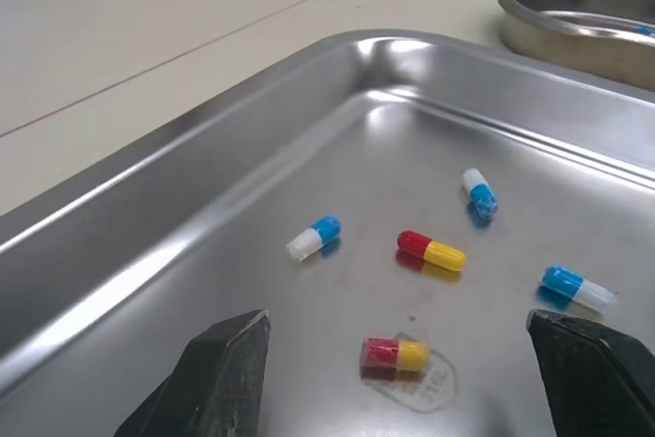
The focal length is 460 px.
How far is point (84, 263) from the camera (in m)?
0.130
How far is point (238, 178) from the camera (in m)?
0.167
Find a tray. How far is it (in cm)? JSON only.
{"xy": [159, 244], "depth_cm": 14.4}
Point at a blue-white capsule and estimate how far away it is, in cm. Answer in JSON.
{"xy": [559, 279], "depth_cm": 13.6}
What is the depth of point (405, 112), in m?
0.208
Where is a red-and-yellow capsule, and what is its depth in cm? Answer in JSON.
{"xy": [437, 254], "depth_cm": 14.3}
